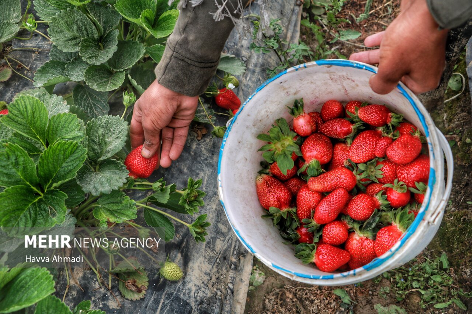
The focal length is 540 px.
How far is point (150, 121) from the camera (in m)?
0.67
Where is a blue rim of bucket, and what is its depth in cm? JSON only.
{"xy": [429, 184], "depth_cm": 53.8}
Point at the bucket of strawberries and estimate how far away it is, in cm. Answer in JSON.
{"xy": [333, 175], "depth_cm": 65.4}
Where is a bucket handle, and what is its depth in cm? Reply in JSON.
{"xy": [448, 179], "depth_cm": 55.1}
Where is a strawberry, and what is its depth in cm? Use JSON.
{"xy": [322, 256], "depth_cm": 62.1}
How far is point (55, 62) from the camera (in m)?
0.72
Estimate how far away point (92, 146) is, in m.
0.62
